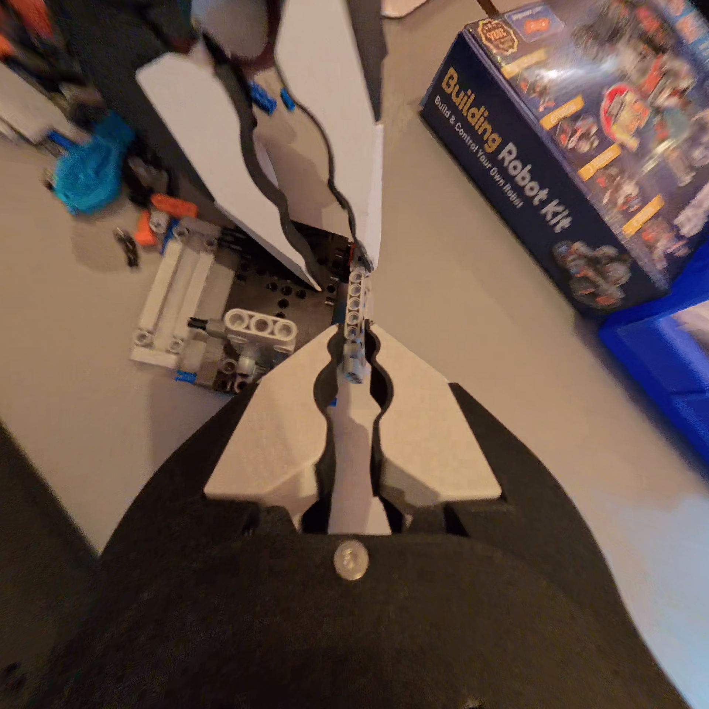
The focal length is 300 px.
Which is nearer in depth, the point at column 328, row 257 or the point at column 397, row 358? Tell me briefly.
The point at column 397, row 358, it seems.
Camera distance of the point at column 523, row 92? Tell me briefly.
Maybe 198 millimeters.
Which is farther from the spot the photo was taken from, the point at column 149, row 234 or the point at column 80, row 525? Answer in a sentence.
The farther one is the point at column 149, row 234.
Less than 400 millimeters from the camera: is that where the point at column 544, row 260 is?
Yes.
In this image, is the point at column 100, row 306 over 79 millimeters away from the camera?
Yes.
